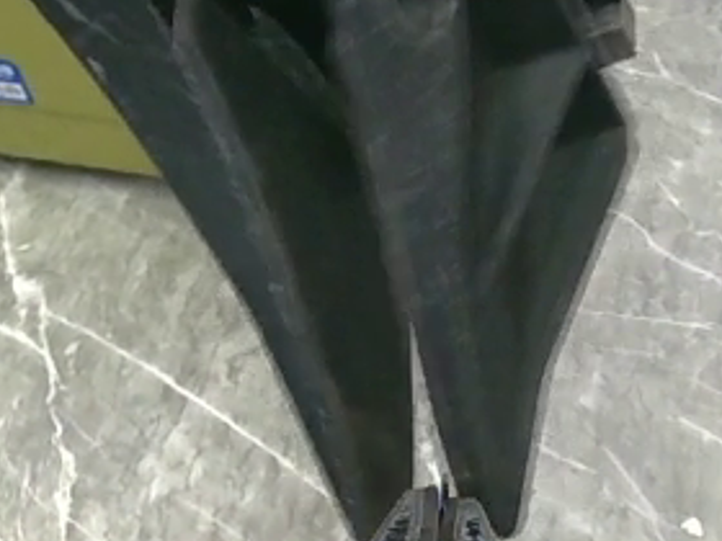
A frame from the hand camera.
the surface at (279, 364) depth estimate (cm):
15.8
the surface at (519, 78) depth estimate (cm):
16.1
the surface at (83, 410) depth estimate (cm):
49.6
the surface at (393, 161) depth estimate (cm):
13.8
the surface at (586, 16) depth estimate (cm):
16.3
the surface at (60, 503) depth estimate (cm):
46.0
